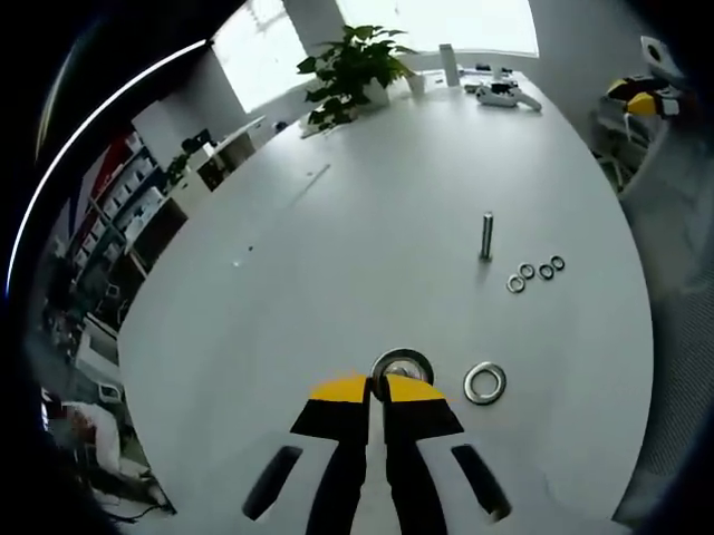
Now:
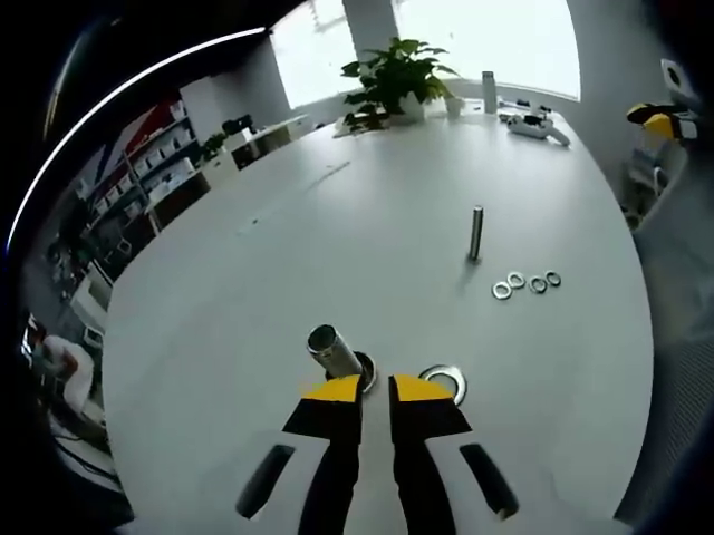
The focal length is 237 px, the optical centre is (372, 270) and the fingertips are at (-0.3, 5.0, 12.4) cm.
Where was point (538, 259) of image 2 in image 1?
[540, 244]
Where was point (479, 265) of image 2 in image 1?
[491, 262]
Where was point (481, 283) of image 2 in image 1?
[495, 279]
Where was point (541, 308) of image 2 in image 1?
[552, 295]
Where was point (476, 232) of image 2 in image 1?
[487, 234]
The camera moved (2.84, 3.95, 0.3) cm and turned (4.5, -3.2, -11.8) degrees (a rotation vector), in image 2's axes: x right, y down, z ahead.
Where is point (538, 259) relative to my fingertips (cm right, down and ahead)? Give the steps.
Match in image 1: (540, 244)
Lens distortion: too large to triangulate
Depth ~ 20.3 cm
Right of the camera ~ 17.3 cm
Down from the camera ~ -1.2 cm
Offset = (right, down, depth) - fingertips = (17.3, -1.2, 20.3) - (-0.3, 5.0, 12.4) = (17.6, -6.2, 7.9) cm
Between the fingers? no
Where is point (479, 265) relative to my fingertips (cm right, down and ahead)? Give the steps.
Match in image 1: (491, 262)
Lens distortion: small
Without the rotation = (491, 262) rotated by (-4.5, 3.2, 11.8) degrees = (506, 307)
Disparity in y = 307 - 265 = 42 px
Pixels from centre = 307 - 270 = 37 px
Depth = (focal length * move down - pixels from centre * move ahead) / disparity = (237 * 3.95 - 37 * 0.3) / 42 = (936.15 - 11.1) / 42 = 925.05 / 42 = 22.0 cm
Right of the camera ~ 10.7 cm
Down from the camera ~ -0.5 cm
Offset = (right, down, depth) - fingertips = (10.7, -0.5, 22.0) - (-0.3, 5.0, 12.4) = (11.0, -5.5, 9.6) cm
Between the fingers? no
